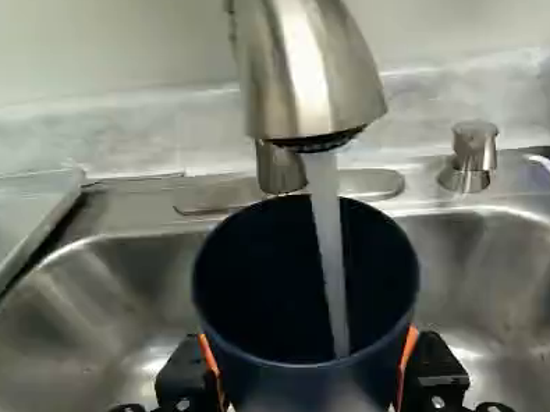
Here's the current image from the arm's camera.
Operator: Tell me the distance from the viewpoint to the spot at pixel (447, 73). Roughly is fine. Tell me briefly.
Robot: The camera is 38 cm from the spot at pixel (447, 73).
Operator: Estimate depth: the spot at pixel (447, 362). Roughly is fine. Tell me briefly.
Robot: The spot at pixel (447, 362) sits about 11 cm away.
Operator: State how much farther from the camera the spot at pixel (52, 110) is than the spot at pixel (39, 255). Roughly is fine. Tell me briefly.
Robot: I'd say 9 cm.
